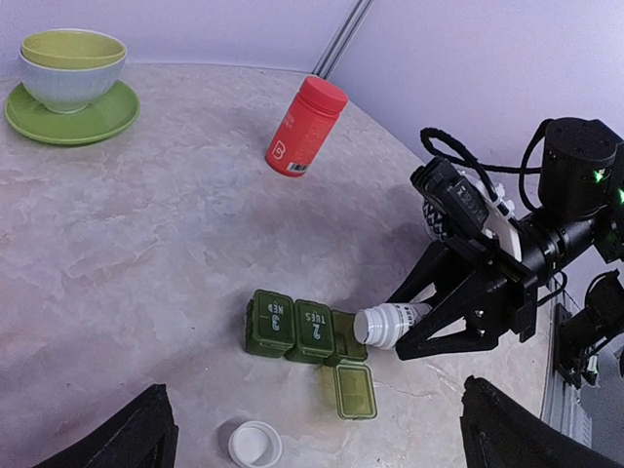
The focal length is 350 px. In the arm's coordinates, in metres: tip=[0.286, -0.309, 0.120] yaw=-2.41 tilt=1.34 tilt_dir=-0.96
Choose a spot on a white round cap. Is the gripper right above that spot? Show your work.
White round cap: pixel (254, 446)
Going straight down, the gripper lands at: (230, 460)
Offset right in the image ≈ 0.015 m
Offset up in the image ≈ 0.012 m
Image right, in the arm's axes = (cos(yaw), sin(yaw)) = (cos(-2.41), sin(-2.41)) = (-0.744, -0.668)
Image up, in the arm's axes = (-sin(yaw), cos(yaw)) = (0.668, -0.744)
Move = offset right * image right + offset up * image up = 0.015 * (-0.744, -0.668) + 0.012 * (0.668, -0.744) = (-0.003, -0.019) m
Goal = tip + move = (0.286, -0.309) + (-0.003, -0.019) = (0.283, -0.328) m
Distance to move = sqrt((-0.003)^2 + (-0.019)^2) = 0.019 m
Lined up (within 0.02 m)? 0.019 < 0.02, so yes
